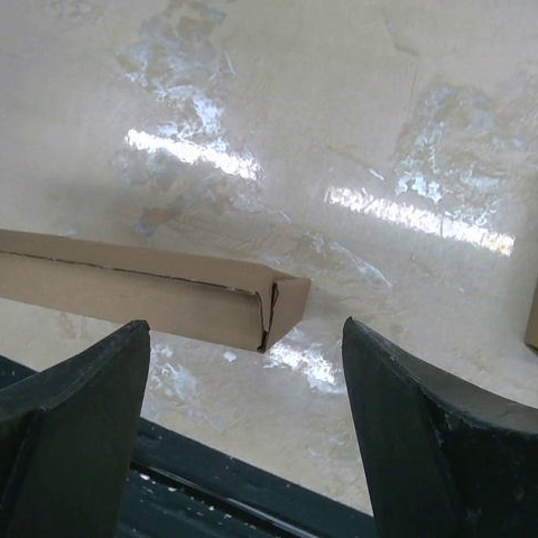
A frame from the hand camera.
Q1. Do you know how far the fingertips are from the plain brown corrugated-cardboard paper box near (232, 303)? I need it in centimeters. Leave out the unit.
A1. 3.4

